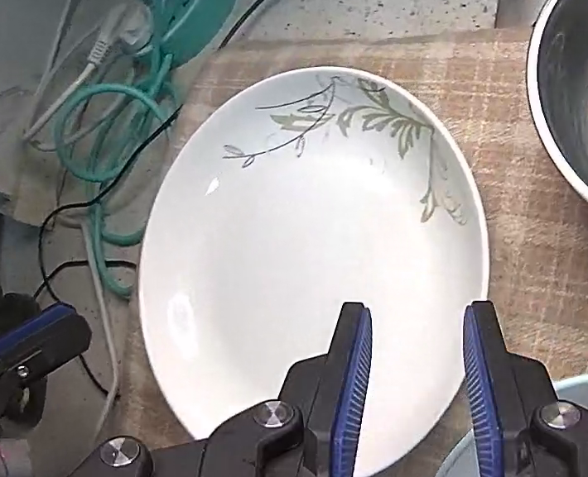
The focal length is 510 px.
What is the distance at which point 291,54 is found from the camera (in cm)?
27.1

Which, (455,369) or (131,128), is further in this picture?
(131,128)

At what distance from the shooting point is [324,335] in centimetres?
22.8

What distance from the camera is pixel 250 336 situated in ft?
0.824

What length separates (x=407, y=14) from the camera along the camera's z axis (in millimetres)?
268

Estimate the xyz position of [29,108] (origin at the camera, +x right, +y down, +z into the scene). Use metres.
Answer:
(-0.255, -0.110, 0.425)

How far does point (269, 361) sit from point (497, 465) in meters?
0.179

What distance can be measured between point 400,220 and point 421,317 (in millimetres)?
42

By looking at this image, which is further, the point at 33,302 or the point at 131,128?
the point at 33,302

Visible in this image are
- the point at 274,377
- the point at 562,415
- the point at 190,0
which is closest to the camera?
the point at 562,415

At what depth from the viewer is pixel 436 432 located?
19.1 cm

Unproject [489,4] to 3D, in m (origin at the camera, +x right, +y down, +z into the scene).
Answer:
(0.101, -0.126, 0.238)

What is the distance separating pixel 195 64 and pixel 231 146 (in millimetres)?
143

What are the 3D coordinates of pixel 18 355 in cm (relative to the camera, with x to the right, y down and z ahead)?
(-12.3, 5.2, 19.7)

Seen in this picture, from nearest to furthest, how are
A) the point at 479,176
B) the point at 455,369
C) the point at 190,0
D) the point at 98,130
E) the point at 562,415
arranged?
the point at 562,415, the point at 455,369, the point at 479,176, the point at 190,0, the point at 98,130

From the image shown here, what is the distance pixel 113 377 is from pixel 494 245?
30.1 cm

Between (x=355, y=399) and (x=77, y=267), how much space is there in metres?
0.382

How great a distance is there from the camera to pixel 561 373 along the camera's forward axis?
166mm

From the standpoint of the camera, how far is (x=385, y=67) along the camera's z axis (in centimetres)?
23.3

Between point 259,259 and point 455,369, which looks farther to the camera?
point 259,259

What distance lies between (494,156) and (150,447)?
0.842 ft

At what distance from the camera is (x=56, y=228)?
450 mm

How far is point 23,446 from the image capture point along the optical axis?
454 mm
